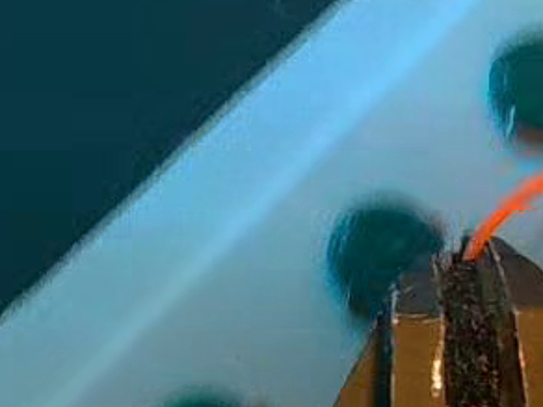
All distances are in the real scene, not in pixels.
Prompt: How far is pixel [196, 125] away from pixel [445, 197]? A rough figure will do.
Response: I'd say 0.04 meters.

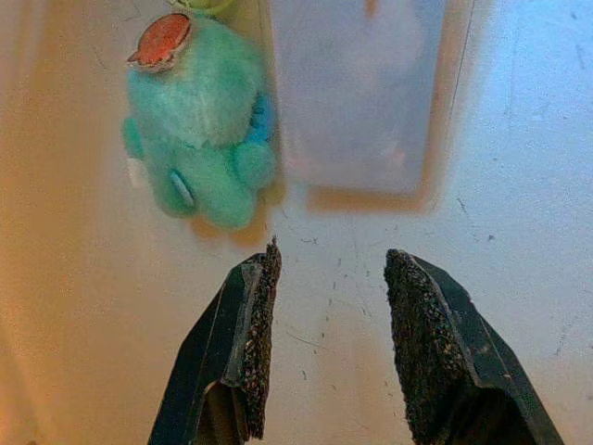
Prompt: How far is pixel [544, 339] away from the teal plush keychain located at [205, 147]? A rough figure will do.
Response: I'd say 0.15 meters.

